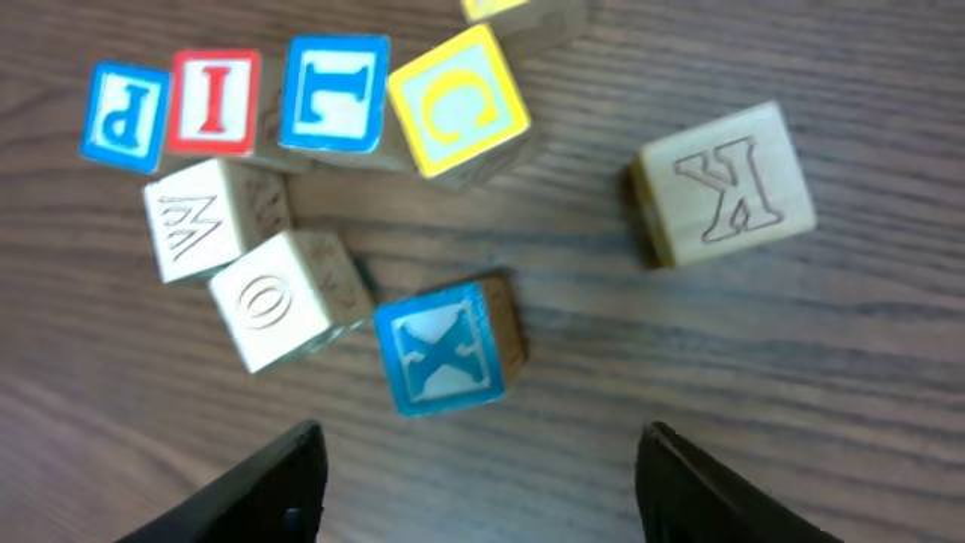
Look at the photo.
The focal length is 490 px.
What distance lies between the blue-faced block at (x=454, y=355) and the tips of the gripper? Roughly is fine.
0.03 m
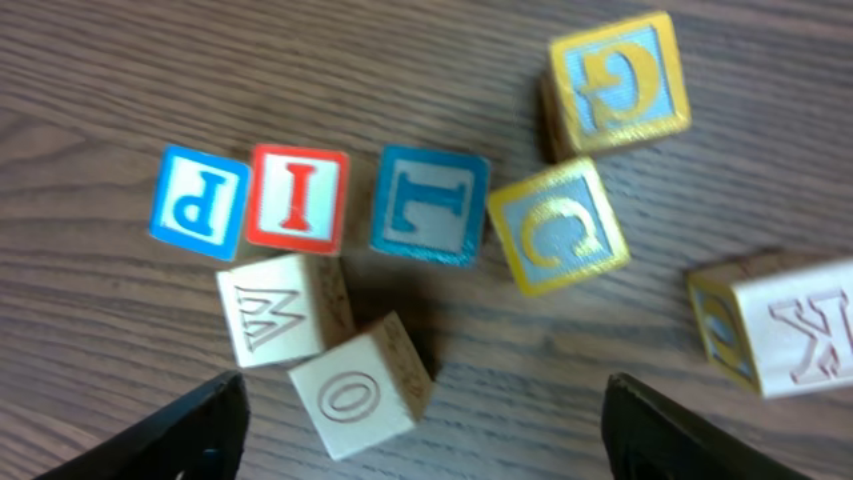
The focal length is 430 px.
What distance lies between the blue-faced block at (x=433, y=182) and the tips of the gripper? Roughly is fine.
0.06 m
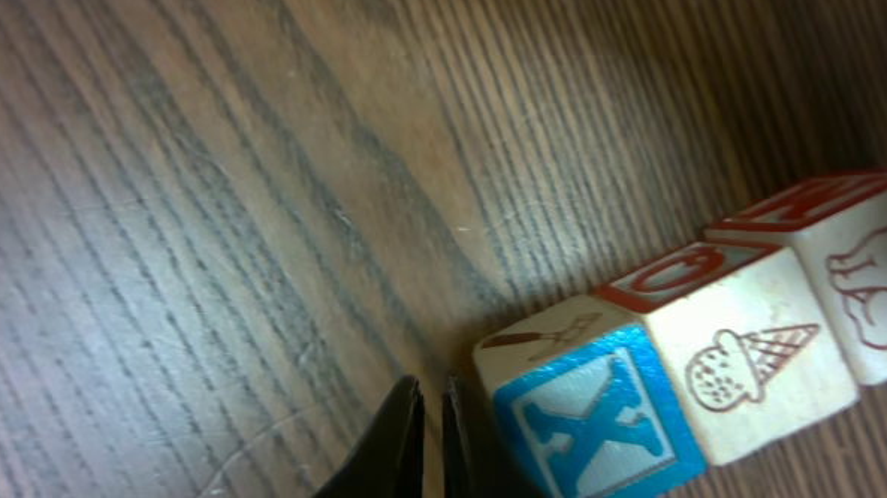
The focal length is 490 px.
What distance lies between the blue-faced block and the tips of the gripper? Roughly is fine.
0.03 m
